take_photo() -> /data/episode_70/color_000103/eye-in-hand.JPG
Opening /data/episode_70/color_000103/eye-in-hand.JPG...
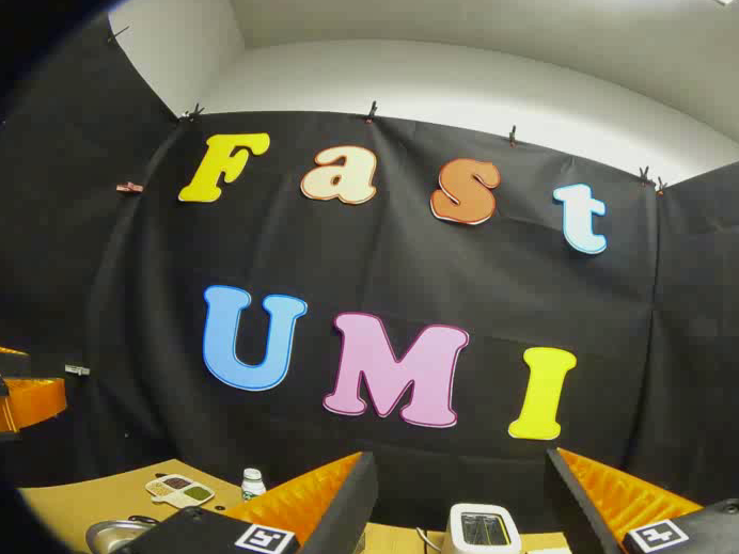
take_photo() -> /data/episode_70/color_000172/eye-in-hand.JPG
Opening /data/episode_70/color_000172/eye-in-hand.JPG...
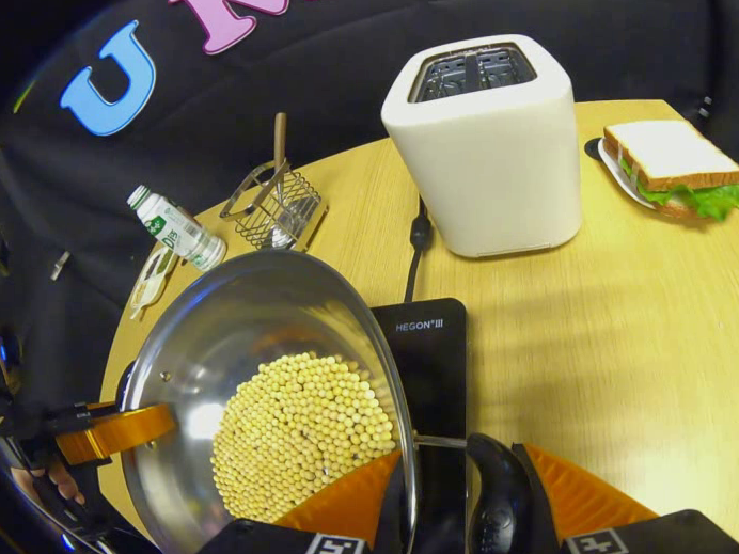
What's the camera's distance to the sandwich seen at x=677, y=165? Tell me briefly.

182 millimeters or so.

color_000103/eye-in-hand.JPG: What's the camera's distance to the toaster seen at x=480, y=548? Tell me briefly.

It's about 375 millimeters away.

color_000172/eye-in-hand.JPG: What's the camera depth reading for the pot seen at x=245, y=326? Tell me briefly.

About 257 millimeters.

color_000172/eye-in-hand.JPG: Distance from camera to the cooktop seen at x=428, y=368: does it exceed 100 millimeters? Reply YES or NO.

YES.

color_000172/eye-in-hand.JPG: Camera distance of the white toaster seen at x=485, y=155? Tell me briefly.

Approximately 186 millimeters.

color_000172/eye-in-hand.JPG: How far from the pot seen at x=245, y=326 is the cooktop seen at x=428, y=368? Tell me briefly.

They're about 148 millimeters apart.

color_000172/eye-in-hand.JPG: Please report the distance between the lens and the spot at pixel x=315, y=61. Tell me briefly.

It's 513 millimeters away.

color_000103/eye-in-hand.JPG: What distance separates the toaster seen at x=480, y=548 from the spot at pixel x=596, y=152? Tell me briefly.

My estimate is 1680 millimeters.

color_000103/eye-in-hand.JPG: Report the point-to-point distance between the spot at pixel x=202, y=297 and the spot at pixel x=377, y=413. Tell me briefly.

approx 649 millimeters

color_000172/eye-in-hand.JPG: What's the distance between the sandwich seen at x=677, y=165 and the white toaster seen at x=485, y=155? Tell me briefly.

Best guess: 177 millimeters.

